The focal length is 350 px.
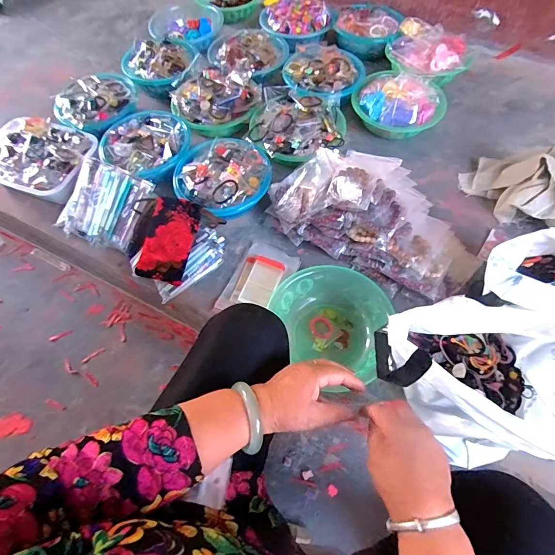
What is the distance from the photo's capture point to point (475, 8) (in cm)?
107.1

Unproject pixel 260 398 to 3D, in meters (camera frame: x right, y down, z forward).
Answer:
(-0.019, 0.132, 0.385)

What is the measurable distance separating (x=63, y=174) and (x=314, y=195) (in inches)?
23.56

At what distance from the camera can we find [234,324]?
477 mm

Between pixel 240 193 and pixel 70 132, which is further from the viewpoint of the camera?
pixel 70 132

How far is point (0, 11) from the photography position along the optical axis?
126.0 cm

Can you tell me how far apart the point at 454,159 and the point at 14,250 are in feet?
4.148

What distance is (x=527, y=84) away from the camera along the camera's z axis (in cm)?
104.1

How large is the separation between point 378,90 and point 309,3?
1.460 feet

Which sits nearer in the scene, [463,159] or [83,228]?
[83,228]

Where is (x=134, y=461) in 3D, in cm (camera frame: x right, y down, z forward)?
(-13.2, 17.1, 32.7)

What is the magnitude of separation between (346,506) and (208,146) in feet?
2.786

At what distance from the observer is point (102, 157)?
0.845 meters

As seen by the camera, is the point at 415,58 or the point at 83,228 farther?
the point at 415,58

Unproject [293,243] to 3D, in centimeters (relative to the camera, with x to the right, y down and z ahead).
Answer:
(3.6, -7.8, 80.8)

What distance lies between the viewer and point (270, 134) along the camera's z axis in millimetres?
863

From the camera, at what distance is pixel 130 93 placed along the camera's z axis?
0.932 metres

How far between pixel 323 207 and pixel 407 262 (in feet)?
0.665

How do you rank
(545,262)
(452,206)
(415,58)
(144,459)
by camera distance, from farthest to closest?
(415,58), (452,206), (545,262), (144,459)

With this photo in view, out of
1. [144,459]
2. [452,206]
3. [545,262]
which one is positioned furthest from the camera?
[452,206]

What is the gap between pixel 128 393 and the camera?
878 millimetres

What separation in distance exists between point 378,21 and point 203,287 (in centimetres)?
99.4

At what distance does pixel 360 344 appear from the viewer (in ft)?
2.258
